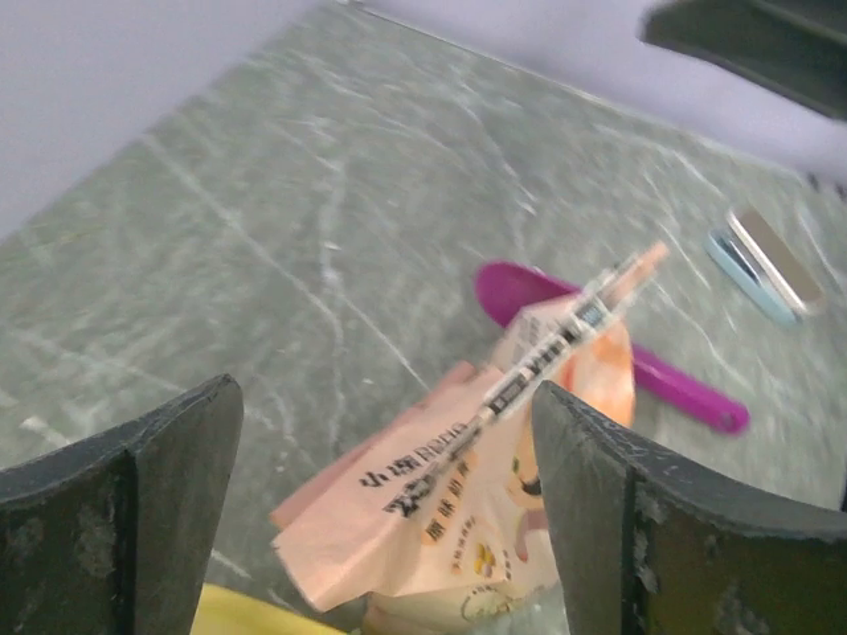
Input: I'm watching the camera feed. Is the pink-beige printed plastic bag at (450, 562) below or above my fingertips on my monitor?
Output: Below
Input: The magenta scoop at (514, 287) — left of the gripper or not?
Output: No
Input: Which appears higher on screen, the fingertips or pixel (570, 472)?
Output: The fingertips
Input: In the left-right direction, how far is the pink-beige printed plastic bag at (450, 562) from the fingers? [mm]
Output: 25 mm to the right
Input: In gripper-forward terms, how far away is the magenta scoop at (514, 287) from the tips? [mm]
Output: 222 mm
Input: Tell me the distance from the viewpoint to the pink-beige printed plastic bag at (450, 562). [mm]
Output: 256 mm
